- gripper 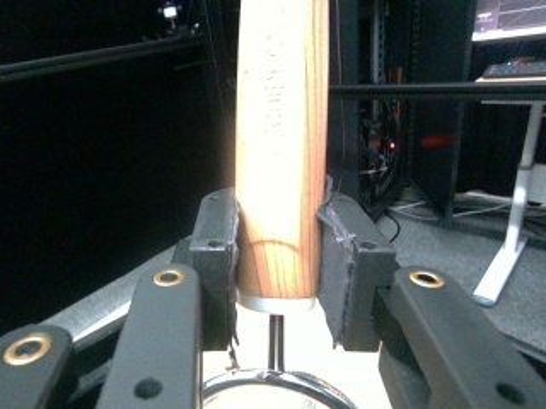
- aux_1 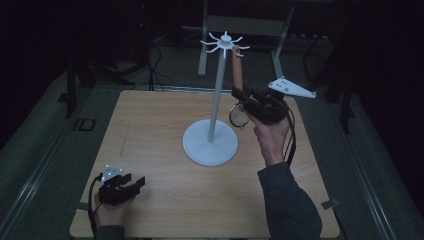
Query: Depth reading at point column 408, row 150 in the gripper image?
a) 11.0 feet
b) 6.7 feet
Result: b
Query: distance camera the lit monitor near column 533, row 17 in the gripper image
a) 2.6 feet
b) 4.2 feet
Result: b
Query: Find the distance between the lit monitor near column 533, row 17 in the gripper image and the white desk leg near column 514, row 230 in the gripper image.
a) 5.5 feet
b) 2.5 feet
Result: b
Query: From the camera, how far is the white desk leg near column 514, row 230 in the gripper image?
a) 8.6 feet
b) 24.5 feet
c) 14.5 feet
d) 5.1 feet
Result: d
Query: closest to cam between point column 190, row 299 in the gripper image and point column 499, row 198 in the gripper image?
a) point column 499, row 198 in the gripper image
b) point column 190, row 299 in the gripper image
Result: b
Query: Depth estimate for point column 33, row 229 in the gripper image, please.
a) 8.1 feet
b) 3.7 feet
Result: b
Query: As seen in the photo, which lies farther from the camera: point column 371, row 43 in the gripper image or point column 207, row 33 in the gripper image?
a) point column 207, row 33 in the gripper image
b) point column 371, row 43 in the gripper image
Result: b
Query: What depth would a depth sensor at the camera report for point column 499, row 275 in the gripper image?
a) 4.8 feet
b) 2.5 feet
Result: a
